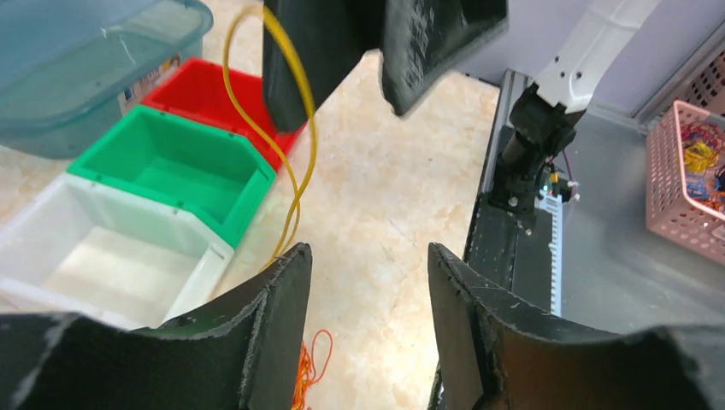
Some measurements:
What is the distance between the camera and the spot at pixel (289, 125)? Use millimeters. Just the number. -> 109
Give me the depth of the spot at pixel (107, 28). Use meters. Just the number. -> 0.642
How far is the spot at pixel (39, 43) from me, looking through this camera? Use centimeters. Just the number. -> 56.5
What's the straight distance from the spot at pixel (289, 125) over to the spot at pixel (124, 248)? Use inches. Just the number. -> 15.9
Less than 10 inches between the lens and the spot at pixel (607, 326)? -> Nope.
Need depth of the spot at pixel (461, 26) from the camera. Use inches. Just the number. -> 5.2
